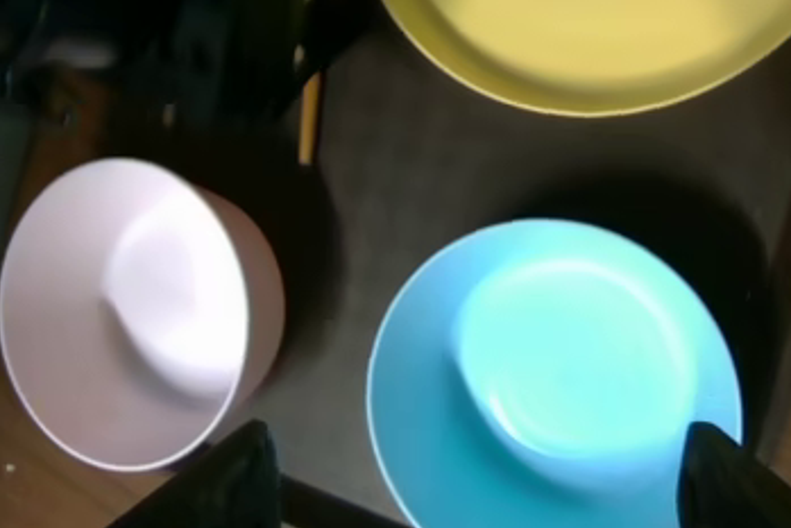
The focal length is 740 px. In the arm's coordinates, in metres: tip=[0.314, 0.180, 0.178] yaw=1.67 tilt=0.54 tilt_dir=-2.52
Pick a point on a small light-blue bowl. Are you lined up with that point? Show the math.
Small light-blue bowl: pixel (558, 406)
Where the gripper would land: (613, 335)
Offset right in the picture ≈ -0.020 m
Offset up in the picture ≈ -0.027 m
Picture right, in the arm's axes = (cos(yaw), sin(yaw)) = (cos(1.67), sin(1.67)) = (-0.099, 0.995)
Picture up, in the arm's axes = (-sin(yaw), cos(yaw)) = (-0.995, -0.099)
Move = offset right × picture right + offset up × picture up = -0.020 × (-0.099, 0.995) + (-0.027) × (-0.995, -0.099) = (0.029, -0.017) m
Target = tip + move = (0.314, 0.180) + (0.029, -0.017) = (0.343, 0.163) m
Length of the move = √(0.029² + (-0.017)²) = 0.034 m
Lined up (within 0.02 m)? 0.034 ≥ 0.02, so no
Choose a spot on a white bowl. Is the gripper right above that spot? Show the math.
White bowl: pixel (139, 313)
Where the gripper would land: (613, 335)
Offset right in the picture ≈ -0.211 m
Offset up in the picture ≈ 0.000 m
Picture right, in the arm's axes = (cos(yaw), sin(yaw)) = (cos(1.67), sin(1.67)) = (-0.099, 0.995)
Picture up, in the arm's axes = (-sin(yaw), cos(yaw)) = (-0.995, -0.099)
Move = offset right × picture right + offset up × picture up = -0.211 × (-0.099, 0.995) + 0.000 × (-0.995, -0.099) = (0.021, -0.210) m
Target = tip + move = (0.314, 0.180) + (0.021, -0.210) = (0.335, -0.030) m
Length of the move = √(0.021² + (-0.210)²) = 0.211 m
Lined up (within 0.02 m)? 0.211 ≥ 0.02, so no
